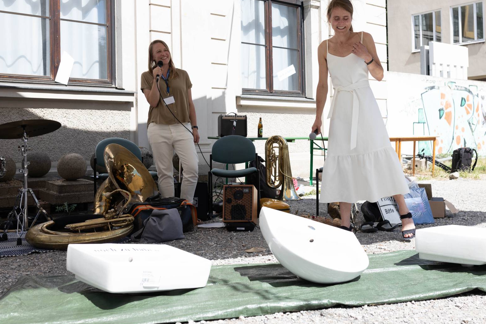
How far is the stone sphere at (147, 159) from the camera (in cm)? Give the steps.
Edges: (144, 147), (148, 169)
Actual span ≈ 30.9 cm
Span in the image = √((148 - 144)² + (169 - 147)²) = 22 px
Focal length ≈ 530 px
Depth = focal length · actual span / span in the image = 530 · 30.9 / 22 = 744.4 cm
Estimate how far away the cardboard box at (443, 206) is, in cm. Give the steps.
Edges: (431, 210), (458, 210)
Actual span ≈ 30.6 cm
Span in the image = 458 - 431 = 27 px
Depth = focal length · actual span / span in the image = 530 · 30.6 / 27 = 600.7 cm
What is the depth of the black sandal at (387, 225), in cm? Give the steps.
Edges: (377, 224), (398, 227)
Actual span ≈ 20.7 cm
Span in the image = √((398 - 377)² + (227 - 224)²) = 21 px
Depth = focal length · actual span / span in the image = 530 · 20.7 / 21 = 522.4 cm
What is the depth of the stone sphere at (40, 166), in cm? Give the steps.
Edges: (39, 151), (39, 177)
Actual span ≈ 29.7 cm
Span in the image = 177 - 151 = 26 px
Depth = focal length · actual span / span in the image = 530 · 29.7 / 26 = 605.4 cm
